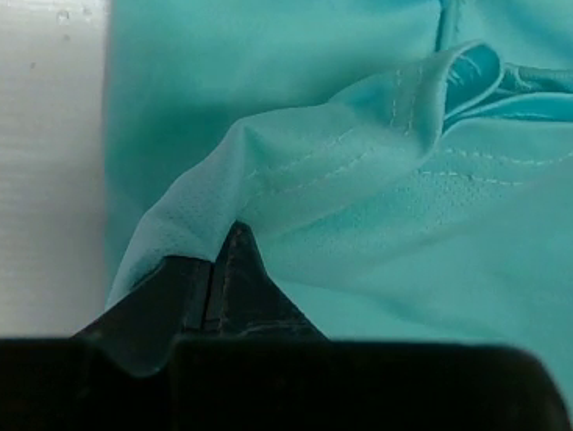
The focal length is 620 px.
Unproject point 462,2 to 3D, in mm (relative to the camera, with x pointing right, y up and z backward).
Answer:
(65, 79, -227)

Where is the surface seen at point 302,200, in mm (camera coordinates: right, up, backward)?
(4, 4, -176)

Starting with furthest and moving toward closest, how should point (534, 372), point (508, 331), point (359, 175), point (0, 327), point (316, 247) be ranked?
point (508, 331), point (0, 327), point (316, 247), point (359, 175), point (534, 372)

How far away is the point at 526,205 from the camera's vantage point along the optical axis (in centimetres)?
22.5

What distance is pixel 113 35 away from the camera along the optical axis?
7.84 inches

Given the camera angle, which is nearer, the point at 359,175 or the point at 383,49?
the point at 359,175

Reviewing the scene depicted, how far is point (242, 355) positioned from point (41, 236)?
0.656ft

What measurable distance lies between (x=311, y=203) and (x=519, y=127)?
3.33 inches

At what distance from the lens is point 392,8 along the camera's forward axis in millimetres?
221

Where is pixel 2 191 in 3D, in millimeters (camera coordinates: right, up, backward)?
(-99, 8, -206)

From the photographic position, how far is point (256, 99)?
215 millimetres

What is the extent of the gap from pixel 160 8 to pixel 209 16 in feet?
0.056

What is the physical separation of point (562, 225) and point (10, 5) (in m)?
0.211

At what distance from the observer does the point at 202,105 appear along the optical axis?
209 millimetres

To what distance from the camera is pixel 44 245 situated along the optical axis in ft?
0.712

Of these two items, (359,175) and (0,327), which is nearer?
(359,175)

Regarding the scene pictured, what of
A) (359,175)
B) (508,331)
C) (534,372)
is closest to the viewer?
(534,372)

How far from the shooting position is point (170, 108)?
0.207 metres

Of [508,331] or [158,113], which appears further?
[508,331]

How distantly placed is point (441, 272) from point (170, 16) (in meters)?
0.133

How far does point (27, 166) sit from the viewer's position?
0.206 metres

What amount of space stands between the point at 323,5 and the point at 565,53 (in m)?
0.105

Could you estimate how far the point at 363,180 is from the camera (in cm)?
17.8
